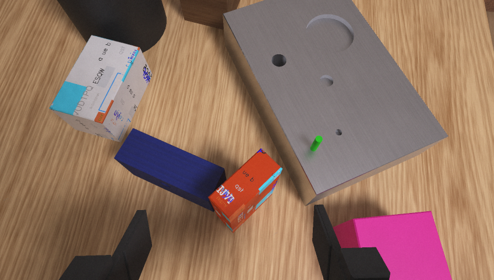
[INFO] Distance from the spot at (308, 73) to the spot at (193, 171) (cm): 12.1
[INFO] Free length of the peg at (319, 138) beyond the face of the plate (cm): 1.9
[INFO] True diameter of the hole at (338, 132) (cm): 0.5
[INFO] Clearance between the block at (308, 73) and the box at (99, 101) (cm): 7.7
